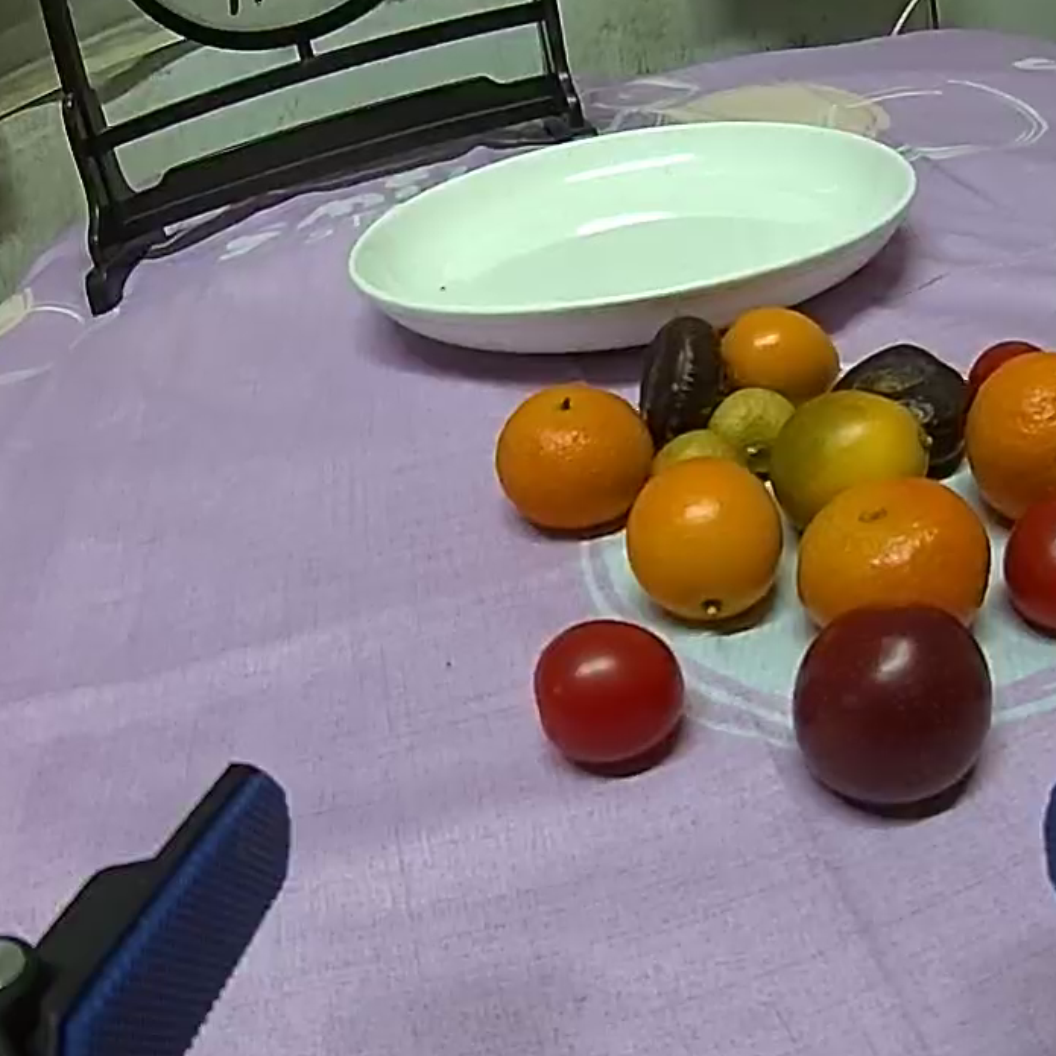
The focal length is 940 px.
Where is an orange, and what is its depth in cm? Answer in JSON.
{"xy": [903, 543], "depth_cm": 18.9}
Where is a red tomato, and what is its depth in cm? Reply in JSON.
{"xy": [607, 679], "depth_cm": 18.1}
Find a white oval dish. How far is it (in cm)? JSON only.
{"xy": [565, 248], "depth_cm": 43.6}
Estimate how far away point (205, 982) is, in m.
0.080
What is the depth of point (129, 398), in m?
0.376
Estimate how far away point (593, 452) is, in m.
0.249
